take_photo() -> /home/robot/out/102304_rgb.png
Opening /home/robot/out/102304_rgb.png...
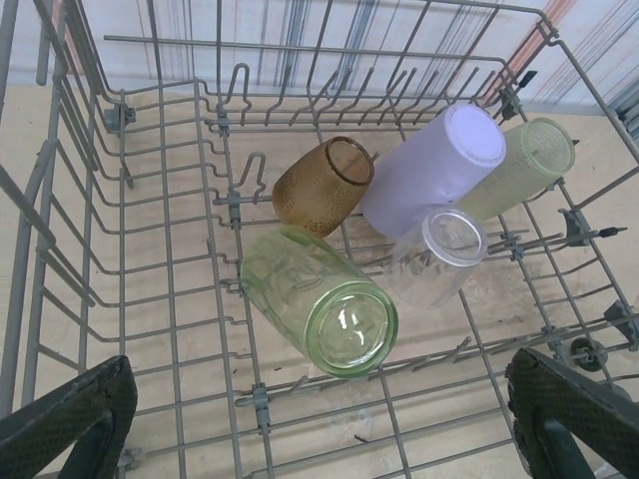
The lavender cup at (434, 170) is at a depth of 12.5 in.
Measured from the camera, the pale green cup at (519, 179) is 14.1 in away.
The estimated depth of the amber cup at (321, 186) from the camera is 12.8 in.
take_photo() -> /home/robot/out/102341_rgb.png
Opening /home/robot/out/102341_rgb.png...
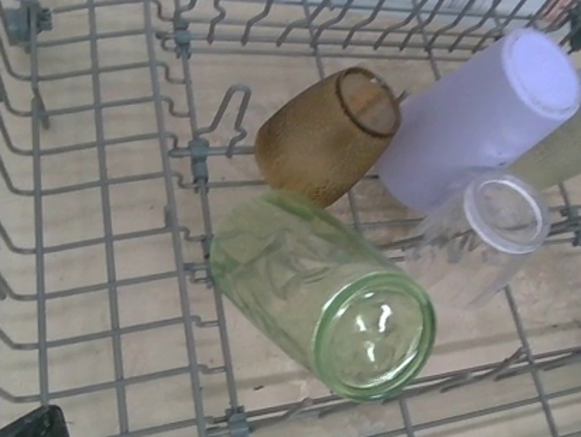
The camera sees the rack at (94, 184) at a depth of 14.6 in.
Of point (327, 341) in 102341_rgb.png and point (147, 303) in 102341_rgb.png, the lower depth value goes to point (327, 341) in 102341_rgb.png.
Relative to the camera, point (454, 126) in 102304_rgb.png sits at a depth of 11.9 in.
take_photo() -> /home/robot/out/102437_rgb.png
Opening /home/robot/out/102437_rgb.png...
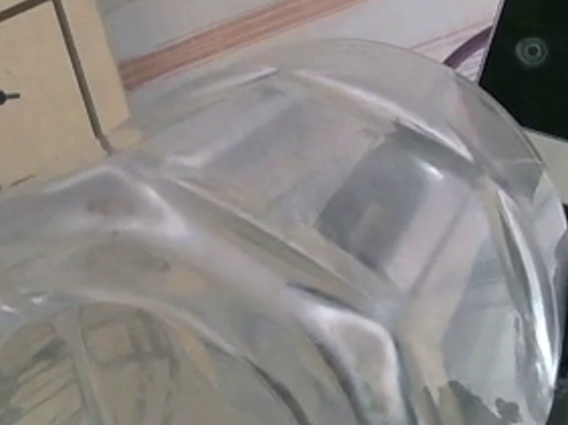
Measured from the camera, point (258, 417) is 3.0 in away.
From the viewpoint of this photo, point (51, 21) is 26.2 in away.
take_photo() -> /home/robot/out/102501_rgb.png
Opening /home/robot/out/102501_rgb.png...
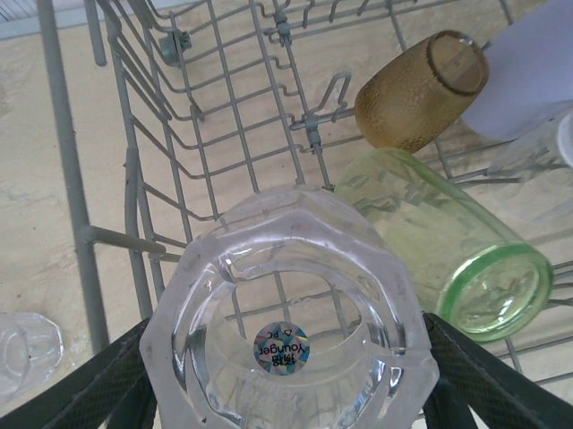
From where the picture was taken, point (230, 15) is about 14.9 in away.
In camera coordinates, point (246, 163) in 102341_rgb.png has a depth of 17.2 in.
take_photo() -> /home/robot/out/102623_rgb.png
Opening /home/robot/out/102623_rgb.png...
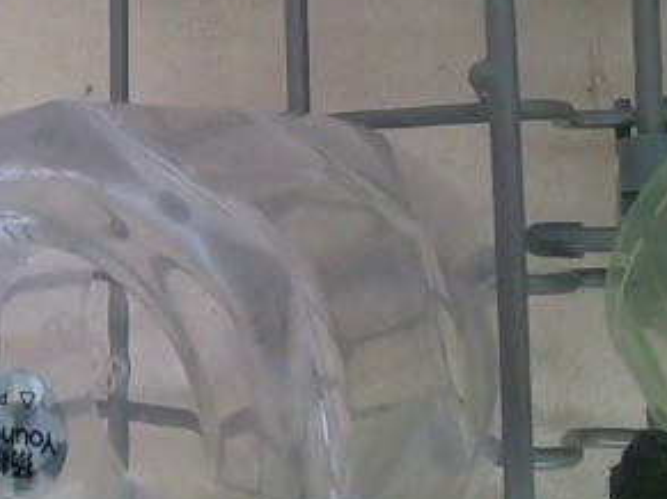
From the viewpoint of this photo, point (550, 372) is 8.1 in away.
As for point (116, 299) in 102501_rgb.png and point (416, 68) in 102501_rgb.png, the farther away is point (116, 299) in 102501_rgb.png.
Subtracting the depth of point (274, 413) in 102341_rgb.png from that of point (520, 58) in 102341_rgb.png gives -2.2 in.
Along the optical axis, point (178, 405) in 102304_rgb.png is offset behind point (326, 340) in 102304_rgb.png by 3.2 in.
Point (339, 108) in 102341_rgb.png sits 12.7 in from the camera.
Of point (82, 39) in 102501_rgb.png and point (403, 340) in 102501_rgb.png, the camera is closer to point (403, 340) in 102501_rgb.png.
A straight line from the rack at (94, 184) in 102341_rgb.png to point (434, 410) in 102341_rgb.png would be 11.2 in long.
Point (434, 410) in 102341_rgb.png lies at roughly 15.3 in from the camera.
